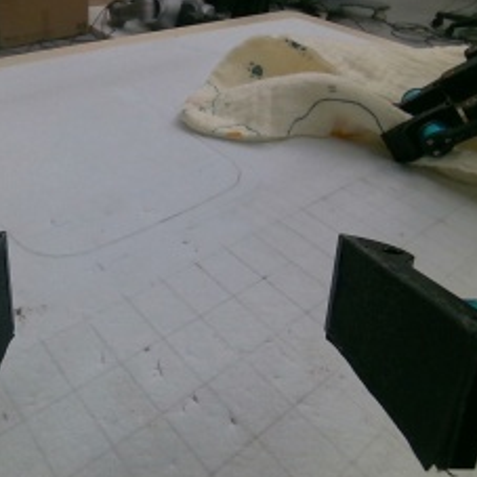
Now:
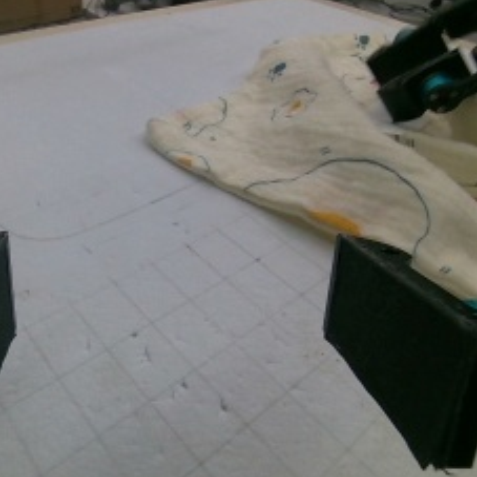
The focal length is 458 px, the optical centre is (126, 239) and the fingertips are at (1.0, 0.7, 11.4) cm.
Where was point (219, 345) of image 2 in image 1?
[228, 360]
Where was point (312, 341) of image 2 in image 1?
[317, 358]
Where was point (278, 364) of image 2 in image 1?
[285, 379]
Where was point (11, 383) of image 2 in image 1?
[30, 395]
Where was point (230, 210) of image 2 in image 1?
[238, 229]
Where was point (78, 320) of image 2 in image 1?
[93, 334]
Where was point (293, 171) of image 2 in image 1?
[299, 191]
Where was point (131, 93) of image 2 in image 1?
[140, 113]
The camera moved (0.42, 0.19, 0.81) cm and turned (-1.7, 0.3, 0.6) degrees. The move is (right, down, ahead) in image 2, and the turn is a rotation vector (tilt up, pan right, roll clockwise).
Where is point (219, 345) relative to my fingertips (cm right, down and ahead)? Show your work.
Same point in image 1: (228, 360)
Lens distortion: small
Without the rotation = (228, 360) rotated by (1.7, -0.3, -0.6) degrees = (226, 344)
Parallax in x = 226 - 219 = 7 px, too small to triangulate
Depth by eye ≈ 16.4 cm
Right of the camera = (x - centre x) × depth / focal length = (219 - 126) × 16.4 / 458 = 3.3 cm
Down from the camera = (y - centre y) × depth / focal length = (345 - 239) × 16.4 / 458 = 3.8 cm
From the fingertips = (right, down, depth) - fingertips = (3.3, 3.8, 16.4) - (1.0, 0.7, 11.4) = (2.3, 3.1, 5.0) cm
If I closed now, would that point be between the fingertips? no
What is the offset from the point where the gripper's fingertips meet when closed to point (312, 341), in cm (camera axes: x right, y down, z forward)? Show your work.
Same point in image 1: (317, 358)
Lens distortion: small
Without the rotation = (317, 358) rotated by (1.7, -0.3, -0.6) degrees = (314, 341)
Parallax in x = 314 - 312 = 2 px, too small to triangulate
Depth by eye ≈ 16.8 cm
Right of the camera = (x - centre x) × depth / focal length = (312 - 126) × 16.8 / 458 = 6.8 cm
Down from the camera = (y - centre y) × depth / focal length = (341 - 239) × 16.8 / 458 = 3.7 cm
From the fingertips = (right, down, depth) - fingertips = (6.8, 3.7, 16.8) - (1.0, 0.7, 11.4) = (5.8, 3.0, 5.4) cm
If I closed now, would that point be between the fingertips? no
